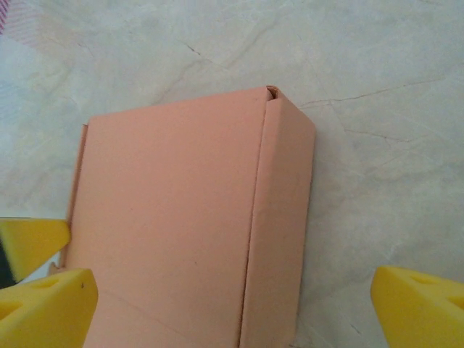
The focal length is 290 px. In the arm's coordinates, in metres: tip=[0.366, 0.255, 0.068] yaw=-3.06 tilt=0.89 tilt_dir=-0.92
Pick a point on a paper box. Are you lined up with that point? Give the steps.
Paper box: at (167, 218)
Where the gripper would land if lowered straight down: (252, 279)
Error right in the image ≈ -0.045 m
Error up in the image ≈ 0.025 m
Image right, in the arm's axes = (cos(yaw), sin(yaw)) = (cos(-3.06), sin(-3.06)) = (-0.997, -0.082)
Image up, in the arm's axes = (-sin(yaw), cos(yaw)) = (0.082, -0.997)
Move = error right * image right + error up * image up = -0.045 * (-0.997, -0.082) + 0.025 * (0.082, -0.997) = (0.047, -0.021) m
Goal = tip + move = (0.366, 0.255) + (0.047, -0.021) = (0.413, 0.234) m
Length of the move = sqrt(0.047^2 + (-0.021)^2) = 0.051 m
Lined up (within 0.02 m)? 0.051 >= 0.02, so no
